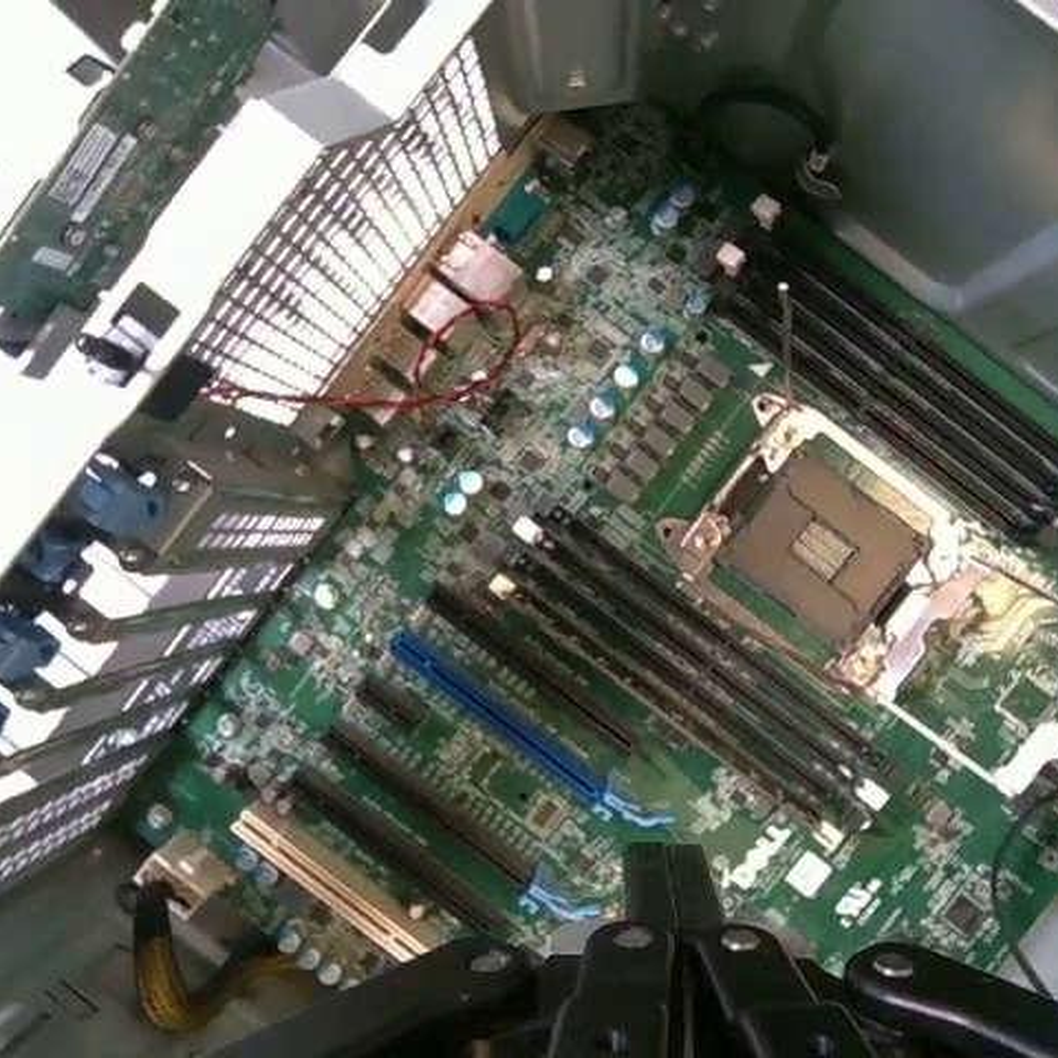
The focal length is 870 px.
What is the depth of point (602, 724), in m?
0.301
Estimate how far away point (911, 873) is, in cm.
30.8
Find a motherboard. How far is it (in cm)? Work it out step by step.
Location: (739, 567)
Endpoints: (353, 448), (1001, 929)
Span in pixels = sqrt((1001 - 353)^2 + (929 - 448)^2) = 807 px
Actual span ≈ 28.8 cm
Distance = focal length * actual span / span in pixels = 870 * 28.8 / 807 = 31.0 cm
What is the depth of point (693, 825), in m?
0.309
